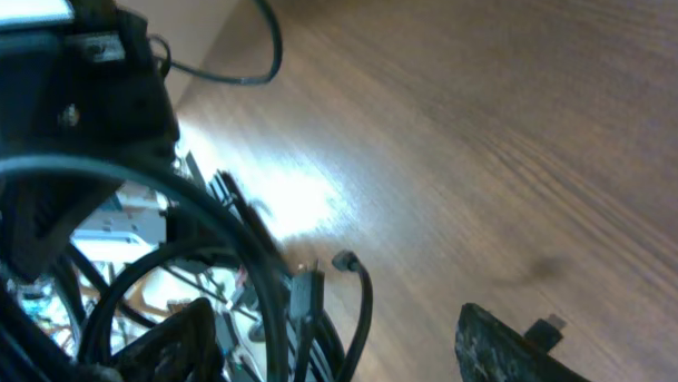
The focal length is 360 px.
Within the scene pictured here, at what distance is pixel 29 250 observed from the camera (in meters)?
0.113

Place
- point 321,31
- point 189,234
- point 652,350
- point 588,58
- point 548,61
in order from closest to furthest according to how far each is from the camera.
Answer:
point 652,350 < point 588,58 < point 548,61 < point 189,234 < point 321,31

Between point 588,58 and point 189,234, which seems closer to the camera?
point 588,58

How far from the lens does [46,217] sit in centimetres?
12.3

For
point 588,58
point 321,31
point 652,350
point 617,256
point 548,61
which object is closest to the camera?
point 652,350

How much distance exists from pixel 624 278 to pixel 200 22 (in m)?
0.933

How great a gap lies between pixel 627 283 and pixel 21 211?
0.403 m

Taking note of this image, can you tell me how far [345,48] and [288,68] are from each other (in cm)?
13.6

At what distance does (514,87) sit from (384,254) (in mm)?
249

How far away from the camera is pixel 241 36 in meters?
0.825

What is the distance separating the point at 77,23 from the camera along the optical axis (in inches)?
6.00

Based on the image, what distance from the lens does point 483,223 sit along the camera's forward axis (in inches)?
15.46

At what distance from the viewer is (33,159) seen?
0.108 metres

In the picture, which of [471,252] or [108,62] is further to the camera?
[471,252]

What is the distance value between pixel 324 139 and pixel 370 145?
9.2 centimetres

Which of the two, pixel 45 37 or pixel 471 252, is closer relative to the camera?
pixel 45 37

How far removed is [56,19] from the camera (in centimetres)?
15.0

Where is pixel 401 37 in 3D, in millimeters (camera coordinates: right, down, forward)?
(91, -225, 526)

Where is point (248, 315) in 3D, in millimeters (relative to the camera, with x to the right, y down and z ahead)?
(-136, 188, 545)

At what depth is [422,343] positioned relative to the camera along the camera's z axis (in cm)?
40.4

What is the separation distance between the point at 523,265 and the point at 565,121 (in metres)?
0.152

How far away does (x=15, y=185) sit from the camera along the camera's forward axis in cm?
11.2

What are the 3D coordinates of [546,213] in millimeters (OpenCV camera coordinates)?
(206, 22, 357)
